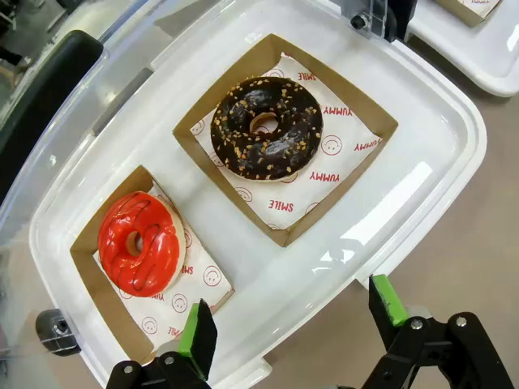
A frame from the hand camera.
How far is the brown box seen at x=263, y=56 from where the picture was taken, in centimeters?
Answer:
25.2 cm.
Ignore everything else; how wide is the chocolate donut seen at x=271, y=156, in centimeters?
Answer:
9.1 cm.
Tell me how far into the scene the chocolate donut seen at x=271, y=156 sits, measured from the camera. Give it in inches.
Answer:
8.7 in.
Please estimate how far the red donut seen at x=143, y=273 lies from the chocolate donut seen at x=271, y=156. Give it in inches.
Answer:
5.8 in.
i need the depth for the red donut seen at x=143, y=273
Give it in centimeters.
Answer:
23.7 cm.
